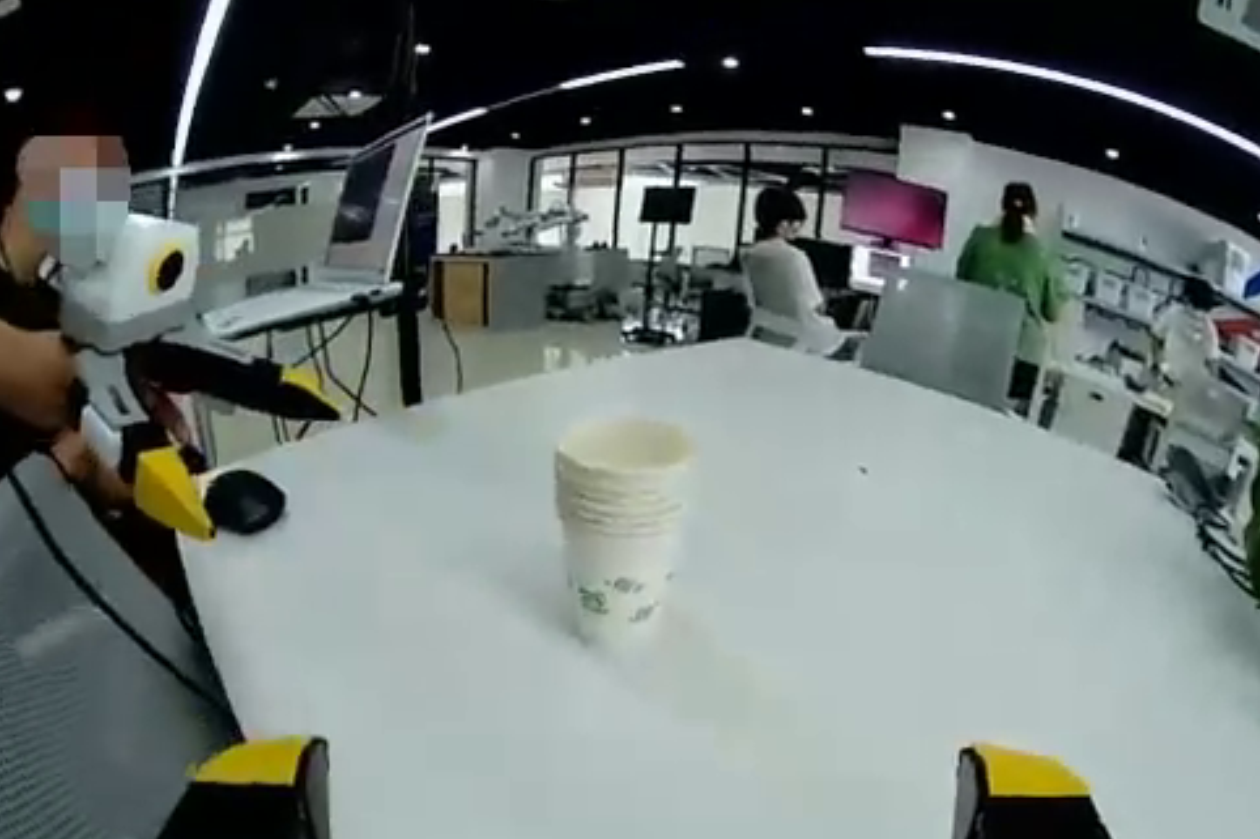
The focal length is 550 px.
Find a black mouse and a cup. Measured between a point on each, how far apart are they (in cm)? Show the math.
Black mouse: pixel (244, 500), depth ≈ 39.5 cm
Cup: pixel (639, 479), depth ≈ 26.1 cm
Offset across the image ≈ 34.8 cm
Depth offset = 39.5 - 26.1 = 13.4 cm
Total distance = sqrt(offset across the image^2 + depth offset^2) = sqrt(34.8^2 + 13.4^2) = 37.3 cm
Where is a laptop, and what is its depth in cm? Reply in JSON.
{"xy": [354, 273], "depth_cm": 71.5}
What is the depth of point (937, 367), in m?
1.408
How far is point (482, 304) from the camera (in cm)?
470.5
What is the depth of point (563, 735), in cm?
25.5
